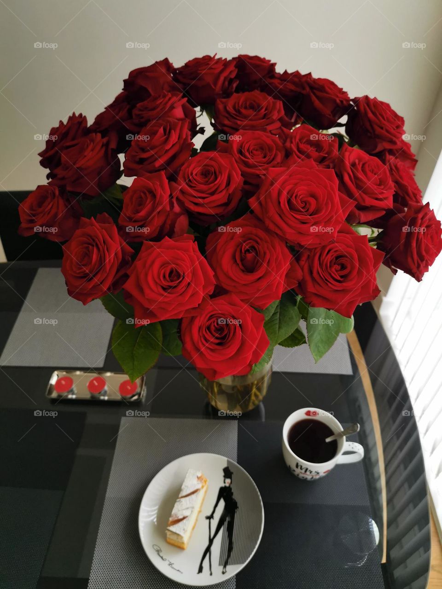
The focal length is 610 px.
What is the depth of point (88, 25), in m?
1.355
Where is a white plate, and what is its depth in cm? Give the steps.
Location: (200, 536)
Endpoints: (178, 582), (225, 458)
Size in the image = sqrt((225 - 178)^2 + (582 - 458)^2) = 133 px
Real size: about 19.3 cm
Distance = focal length * real size / size in the image = 610 * 19.3 / 133 = 88.5 cm
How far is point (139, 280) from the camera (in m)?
0.701
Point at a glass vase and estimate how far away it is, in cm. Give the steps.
Location: (237, 390)
Endpoints: (207, 398), (270, 382)
Size in the image = sqrt((270 - 207)^2 + (398 - 382)^2) = 65 px
Real size: about 10.6 cm
Distance = focal length * real size / size in the image = 610 * 10.6 / 65 = 99.5 cm
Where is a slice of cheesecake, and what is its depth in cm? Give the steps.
Location: (186, 509)
Endpoints: (174, 545), (199, 470)
Size in the image = sqrt((199 - 174)^2 + (545 - 470)^2) = 79 px
Real size: about 11.4 cm
Distance = focal length * real size / size in the image = 610 * 11.4 / 79 = 88.0 cm
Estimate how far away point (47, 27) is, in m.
1.357
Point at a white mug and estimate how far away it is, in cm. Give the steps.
Location: (318, 467)
Endpoints: (282, 431), (357, 462)
Size in the image = sqrt((357 - 282)^2 + (462 - 431)^2) = 81 px
Real size: about 12.2 cm
Distance = focal length * real size / size in the image = 610 * 12.2 / 81 = 91.9 cm
